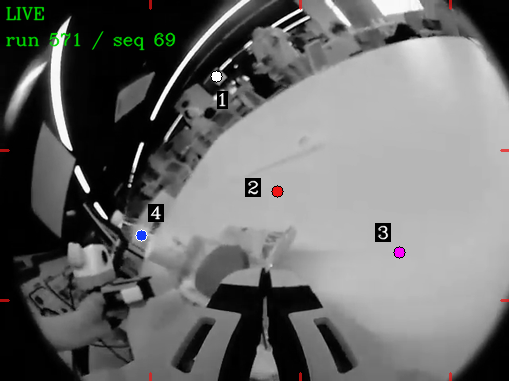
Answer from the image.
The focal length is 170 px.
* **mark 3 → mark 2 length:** 181 millimeters.
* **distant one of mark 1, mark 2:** Mark 1.
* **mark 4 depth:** 277 millimeters.
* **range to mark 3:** 90 millimeters.
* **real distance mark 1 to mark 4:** 3488 millimeters.
